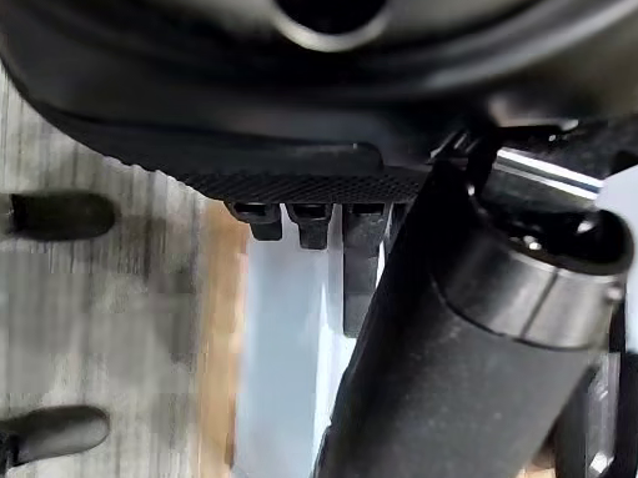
(1) please estimate depth for the spot at (x=471, y=69)
Use centimetres.
Solution: 4.4 centimetres
(2) What's the range from the camera to the spot at (x=60, y=68) in centimetres?
Solution: 5.3 centimetres
(3) quick q: the spot at (x=109, y=55) under 2.6 centimetres from the cam? (yes/no)
Solution: no
(4) what depth is the spot at (x=43, y=122) at
Use centimetres.
Solution: 52.6 centimetres
(5) How far does the spot at (x=43, y=122) sit from the spot at (x=109, y=55) in centimetres?
Solution: 59.3 centimetres
(6) So how far is the spot at (x=370, y=246) from the spot at (x=60, y=68) in centimetres?
Solution: 11.2 centimetres
